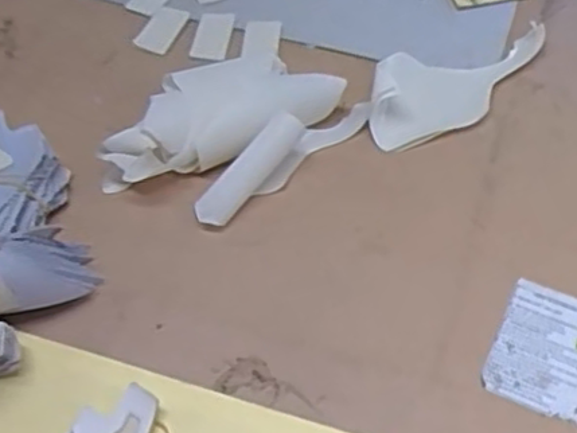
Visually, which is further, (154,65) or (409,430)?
(154,65)

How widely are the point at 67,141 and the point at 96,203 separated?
0.067 meters

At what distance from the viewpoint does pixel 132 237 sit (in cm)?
57.2

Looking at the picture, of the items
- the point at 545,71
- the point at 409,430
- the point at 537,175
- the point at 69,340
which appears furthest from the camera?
the point at 545,71

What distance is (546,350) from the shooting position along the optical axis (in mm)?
501

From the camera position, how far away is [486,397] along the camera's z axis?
0.486m

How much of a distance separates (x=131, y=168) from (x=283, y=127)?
0.116 m

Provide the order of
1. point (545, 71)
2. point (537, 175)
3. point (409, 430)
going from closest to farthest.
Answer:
point (409, 430)
point (537, 175)
point (545, 71)

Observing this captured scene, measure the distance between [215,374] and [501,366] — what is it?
18.4 centimetres

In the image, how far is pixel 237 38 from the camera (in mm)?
686

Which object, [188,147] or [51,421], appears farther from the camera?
[188,147]

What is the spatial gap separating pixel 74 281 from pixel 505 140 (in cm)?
33.9

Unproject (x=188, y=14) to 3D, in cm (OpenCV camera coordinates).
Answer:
(-8.9, -18.1, 69.9)

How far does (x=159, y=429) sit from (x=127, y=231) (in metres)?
0.154

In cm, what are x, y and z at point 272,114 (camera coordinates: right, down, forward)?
(-1.2, -7.7, 58.8)

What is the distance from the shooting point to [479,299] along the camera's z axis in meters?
0.523

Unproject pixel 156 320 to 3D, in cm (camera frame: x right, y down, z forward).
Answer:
(-8.9, 7.0, 53.2)

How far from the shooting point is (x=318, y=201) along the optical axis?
0.582 m

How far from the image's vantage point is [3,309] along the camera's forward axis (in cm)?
50.8

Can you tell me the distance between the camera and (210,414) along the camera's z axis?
0.491 metres

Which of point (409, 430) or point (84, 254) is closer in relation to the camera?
point (409, 430)

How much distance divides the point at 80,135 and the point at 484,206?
32.0 cm

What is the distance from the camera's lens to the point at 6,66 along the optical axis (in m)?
0.688
